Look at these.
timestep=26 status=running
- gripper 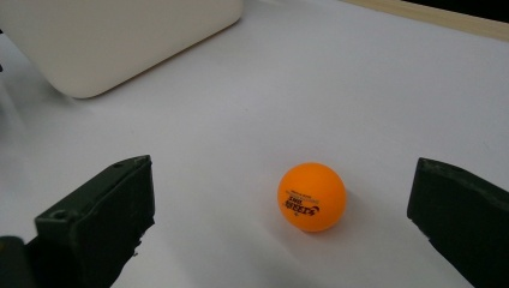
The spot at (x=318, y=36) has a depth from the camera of 0.309 m.
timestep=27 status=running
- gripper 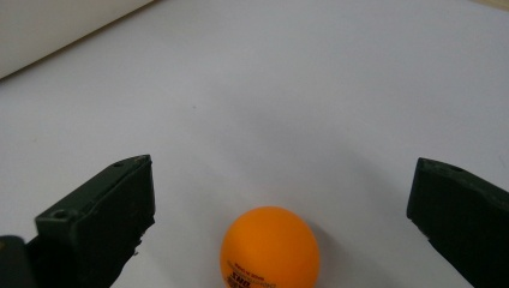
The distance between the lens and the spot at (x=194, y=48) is 0.216 m.
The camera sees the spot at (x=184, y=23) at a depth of 0.236 m.
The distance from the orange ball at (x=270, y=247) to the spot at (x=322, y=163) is 0.070 m.
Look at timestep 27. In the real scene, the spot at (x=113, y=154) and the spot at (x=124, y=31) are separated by 0.132 m, point to point.
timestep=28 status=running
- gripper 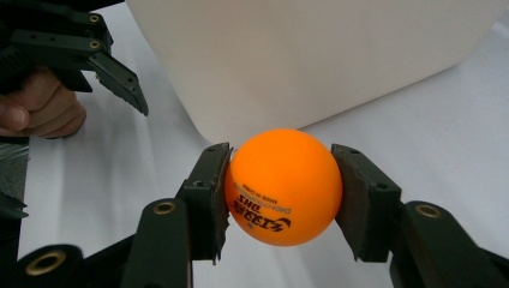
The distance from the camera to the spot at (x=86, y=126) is 0.237 m.
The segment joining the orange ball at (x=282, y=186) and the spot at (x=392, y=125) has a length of 0.179 m.
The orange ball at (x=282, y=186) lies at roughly 0.064 m from the camera.
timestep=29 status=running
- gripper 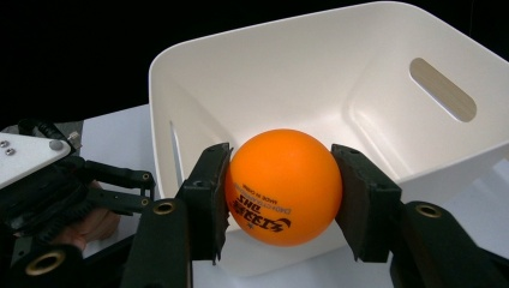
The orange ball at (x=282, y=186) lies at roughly 0.065 m from the camera.
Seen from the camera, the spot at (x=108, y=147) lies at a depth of 0.354 m.
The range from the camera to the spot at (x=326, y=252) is 0.256 m.
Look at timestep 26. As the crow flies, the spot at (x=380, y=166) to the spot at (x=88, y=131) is 0.253 m.
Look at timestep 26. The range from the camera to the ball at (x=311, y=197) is 0.139 m.
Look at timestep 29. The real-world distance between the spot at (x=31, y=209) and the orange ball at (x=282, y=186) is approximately 0.207 m.
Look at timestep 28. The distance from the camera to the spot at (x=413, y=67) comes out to 0.193 m.
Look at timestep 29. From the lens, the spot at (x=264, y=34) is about 0.251 m away.
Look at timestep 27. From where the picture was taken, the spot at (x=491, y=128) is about 0.154 m away.
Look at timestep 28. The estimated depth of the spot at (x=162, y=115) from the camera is 0.237 m.
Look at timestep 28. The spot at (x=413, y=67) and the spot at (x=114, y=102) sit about 0.261 m from each other.
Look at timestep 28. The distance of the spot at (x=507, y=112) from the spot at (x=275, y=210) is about 0.242 m.
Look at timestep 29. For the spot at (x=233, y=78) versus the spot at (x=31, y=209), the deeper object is the spot at (x=233, y=78).
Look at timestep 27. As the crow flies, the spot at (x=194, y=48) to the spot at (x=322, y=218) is 0.165 m.
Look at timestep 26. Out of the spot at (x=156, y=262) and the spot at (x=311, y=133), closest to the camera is the spot at (x=156, y=262).
